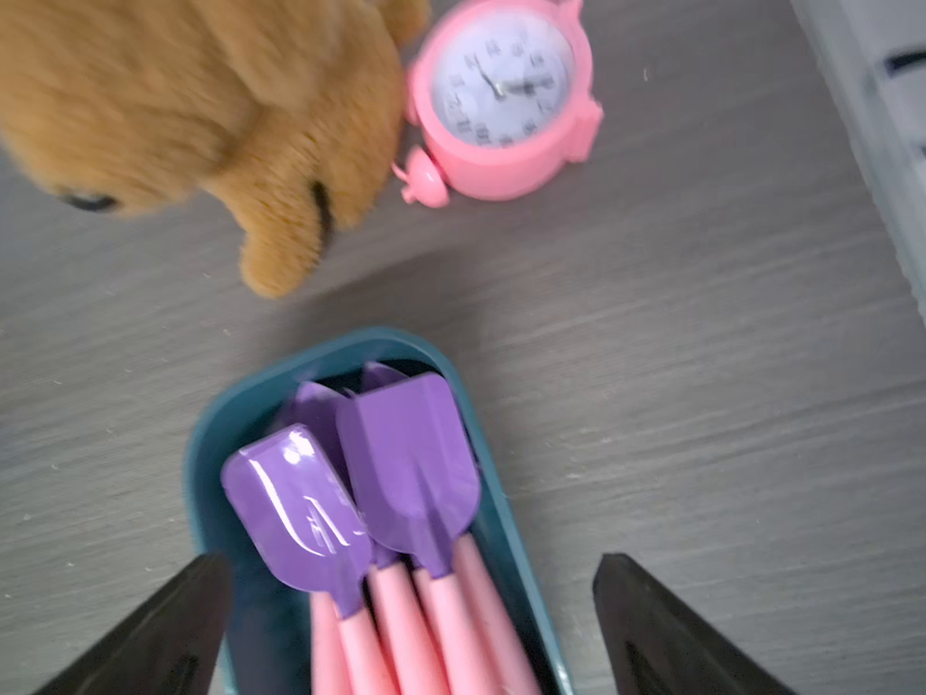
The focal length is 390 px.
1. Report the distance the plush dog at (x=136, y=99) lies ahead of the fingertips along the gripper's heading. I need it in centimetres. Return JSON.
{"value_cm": 9.5}
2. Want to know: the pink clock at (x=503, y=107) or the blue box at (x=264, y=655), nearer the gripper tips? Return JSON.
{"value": "blue box"}
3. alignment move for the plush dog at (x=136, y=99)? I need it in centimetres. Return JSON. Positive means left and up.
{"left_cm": 10.1, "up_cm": 10.0}
